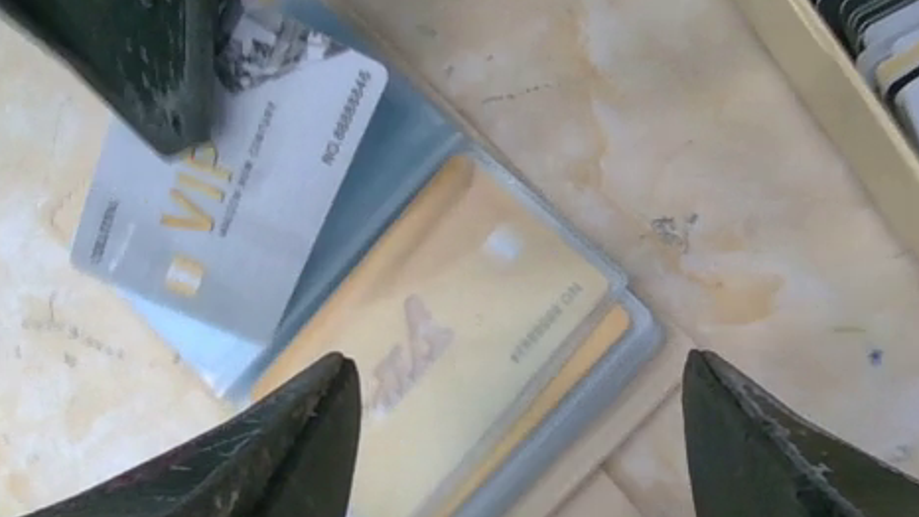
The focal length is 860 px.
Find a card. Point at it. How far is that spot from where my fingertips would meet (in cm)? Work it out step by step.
Where the fingertips would meet: pixel (520, 374), depth ≈ 14.9 cm
Card: pixel (470, 295), depth ≈ 21.5 cm
Forward = object depth - fingertip depth = 21.5 - 14.9 = 6.6 cm
Right of the fingertips ≈ -1.4 cm
Down from the fingertips ≈ -1.1 cm
Distance = sqrt(forward^2 + right^2 + down^2) = sqrt(6.6^2 + (-1.4)^2 + (-1.1)^2) = 6.8 cm
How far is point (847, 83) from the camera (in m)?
0.191
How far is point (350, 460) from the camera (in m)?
0.145
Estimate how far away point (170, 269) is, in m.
0.198
